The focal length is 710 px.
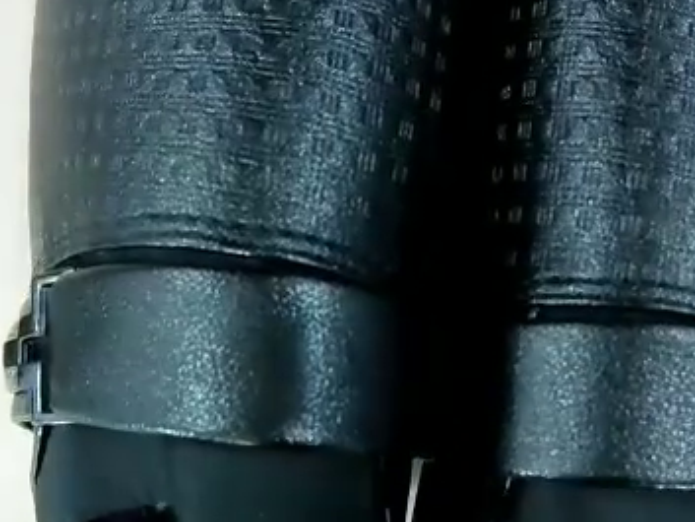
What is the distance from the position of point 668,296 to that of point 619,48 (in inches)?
1.31

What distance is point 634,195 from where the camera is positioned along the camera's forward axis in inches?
3.37

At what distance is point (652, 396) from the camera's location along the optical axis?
82 mm

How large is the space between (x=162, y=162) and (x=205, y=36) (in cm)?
1.7

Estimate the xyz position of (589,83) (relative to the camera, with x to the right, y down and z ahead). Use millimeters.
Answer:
(32, -24, 88)

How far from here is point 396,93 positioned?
3.58 inches

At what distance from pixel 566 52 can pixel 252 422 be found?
0.06 meters

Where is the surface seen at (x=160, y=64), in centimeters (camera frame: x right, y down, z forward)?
(-2.4, -2.6, 8.9)

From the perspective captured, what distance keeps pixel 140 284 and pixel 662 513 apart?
72 millimetres

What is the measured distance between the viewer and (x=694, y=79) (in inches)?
3.36

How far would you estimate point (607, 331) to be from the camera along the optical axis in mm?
84

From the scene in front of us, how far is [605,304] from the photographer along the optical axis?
0.09 m

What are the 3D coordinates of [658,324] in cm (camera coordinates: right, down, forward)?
(3.9, 0.8, 8.3)

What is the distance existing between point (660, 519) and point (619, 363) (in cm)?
2.2

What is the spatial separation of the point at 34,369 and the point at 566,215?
3.06 inches

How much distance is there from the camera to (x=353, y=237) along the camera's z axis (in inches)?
3.46

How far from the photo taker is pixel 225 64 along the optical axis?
87mm

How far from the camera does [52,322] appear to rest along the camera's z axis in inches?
3.70
